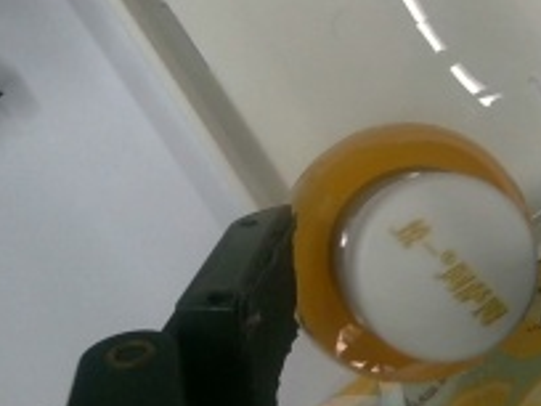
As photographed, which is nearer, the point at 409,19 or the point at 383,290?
the point at 383,290

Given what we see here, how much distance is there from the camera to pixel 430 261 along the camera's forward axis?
0.318ft

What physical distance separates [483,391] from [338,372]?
78 millimetres

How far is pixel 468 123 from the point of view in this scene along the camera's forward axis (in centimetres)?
24.7

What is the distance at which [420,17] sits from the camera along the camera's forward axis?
252 millimetres

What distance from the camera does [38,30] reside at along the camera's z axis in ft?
0.89

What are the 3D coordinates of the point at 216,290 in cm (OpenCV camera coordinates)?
(-0.7, 1.2, 7.9)

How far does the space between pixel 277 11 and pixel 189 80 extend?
0.05 m

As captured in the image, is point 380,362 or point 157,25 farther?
point 157,25

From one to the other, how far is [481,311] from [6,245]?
0.738 feet

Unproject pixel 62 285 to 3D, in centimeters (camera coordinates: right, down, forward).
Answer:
(-8.8, 3.6, 26.4)

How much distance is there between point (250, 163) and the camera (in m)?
0.26

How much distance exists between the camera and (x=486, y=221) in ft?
0.32

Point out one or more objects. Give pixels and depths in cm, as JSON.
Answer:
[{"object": "white lid", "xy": [415, 271], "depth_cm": 9.7}]

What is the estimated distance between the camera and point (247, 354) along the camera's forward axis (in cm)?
7.8

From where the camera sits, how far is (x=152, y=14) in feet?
0.86

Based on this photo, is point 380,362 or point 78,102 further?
point 78,102

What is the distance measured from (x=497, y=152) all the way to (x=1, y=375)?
23.6cm
